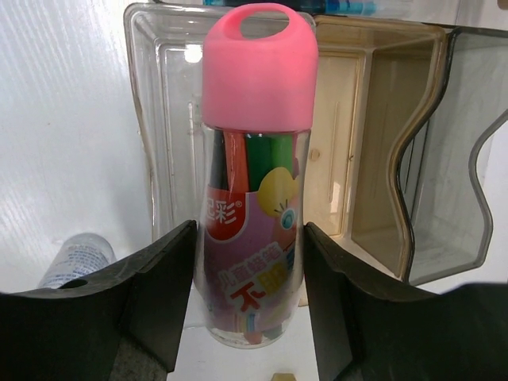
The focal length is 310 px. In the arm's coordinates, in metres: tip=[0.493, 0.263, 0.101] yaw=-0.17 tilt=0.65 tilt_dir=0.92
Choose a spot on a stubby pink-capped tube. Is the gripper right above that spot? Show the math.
Stubby pink-capped tube: at (258, 159)
Going straight down, the gripper lands at: (248, 228)
Gap right in the image ≈ -0.006 m (measured in the arm's xy plane; from this camera angle, the point appears right of the landing spot)
Gap up in the image ≈ 0.041 m
Image right, in the arm's axes = (cos(yaw), sin(yaw)) = (cos(-0.17), sin(-0.17)) = (0.986, -0.169)
Image up, in the arm's axes = (-sin(yaw), cos(yaw)) = (0.169, 0.986)
Move = gap right × image right + gap up × image up = -0.006 × (0.986, -0.169) + 0.041 × (0.169, 0.986) = (0.001, 0.041) m
New position = tip + move = (0.493, 0.263) + (0.001, 0.041) = (0.494, 0.304) m
Length of the move = √(0.001² + 0.041²) = 0.041 m
Lined up (within 0.02 m)? 0.041 ≥ 0.02, so no
